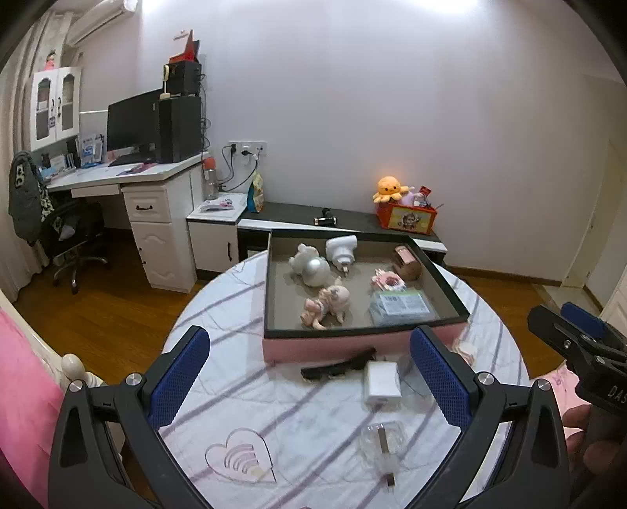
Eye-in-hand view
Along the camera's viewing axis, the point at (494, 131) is 111.6cm out.
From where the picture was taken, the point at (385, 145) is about 129.3cm away.
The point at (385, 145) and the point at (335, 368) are 138.3cm apart.
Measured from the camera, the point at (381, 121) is 121.3cm away.
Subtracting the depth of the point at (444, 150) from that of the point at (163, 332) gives -20.4cm.
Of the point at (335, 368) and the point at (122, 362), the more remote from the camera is the point at (122, 362).
